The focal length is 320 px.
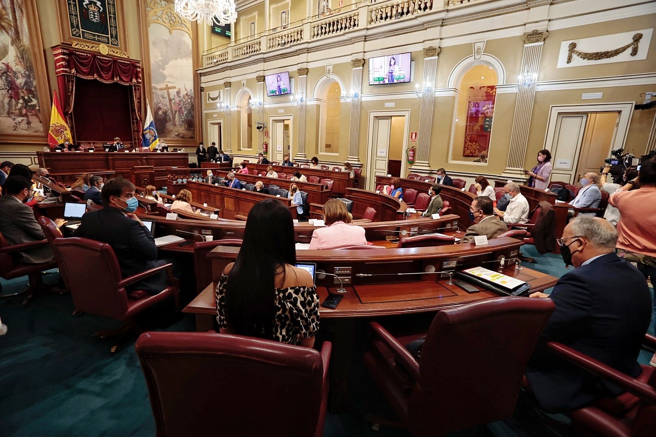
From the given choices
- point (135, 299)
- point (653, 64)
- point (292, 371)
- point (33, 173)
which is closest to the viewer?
point (292, 371)

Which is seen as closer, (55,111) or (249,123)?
(55,111)

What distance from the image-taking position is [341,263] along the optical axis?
7.13 ft

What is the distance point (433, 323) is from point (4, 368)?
10.1 ft

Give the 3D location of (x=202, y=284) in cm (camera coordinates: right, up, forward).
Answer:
(-102, -53, 256)

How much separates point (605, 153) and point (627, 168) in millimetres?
4988

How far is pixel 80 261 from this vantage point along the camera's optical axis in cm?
229

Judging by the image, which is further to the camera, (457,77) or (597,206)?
(457,77)

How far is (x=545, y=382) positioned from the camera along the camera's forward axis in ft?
5.24

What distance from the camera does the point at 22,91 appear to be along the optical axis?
11.0 m

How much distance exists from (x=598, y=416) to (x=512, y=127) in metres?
8.35

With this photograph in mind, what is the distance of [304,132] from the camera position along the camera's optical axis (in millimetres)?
12844

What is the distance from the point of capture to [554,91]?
24.8 feet

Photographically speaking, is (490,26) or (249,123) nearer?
(490,26)

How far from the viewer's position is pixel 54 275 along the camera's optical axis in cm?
395

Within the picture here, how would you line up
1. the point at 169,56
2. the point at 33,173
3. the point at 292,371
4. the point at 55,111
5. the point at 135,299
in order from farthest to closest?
the point at 169,56 > the point at 55,111 > the point at 33,173 > the point at 135,299 > the point at 292,371

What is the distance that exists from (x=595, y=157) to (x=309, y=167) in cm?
850

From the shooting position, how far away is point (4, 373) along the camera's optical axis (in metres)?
2.27

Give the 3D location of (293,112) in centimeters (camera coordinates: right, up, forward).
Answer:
(-142, 439, 1312)

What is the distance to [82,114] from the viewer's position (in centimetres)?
1267

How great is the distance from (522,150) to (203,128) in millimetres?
15036

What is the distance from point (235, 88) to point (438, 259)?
15.4 metres

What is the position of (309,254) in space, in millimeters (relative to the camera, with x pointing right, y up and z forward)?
(-125, -247, 2152)
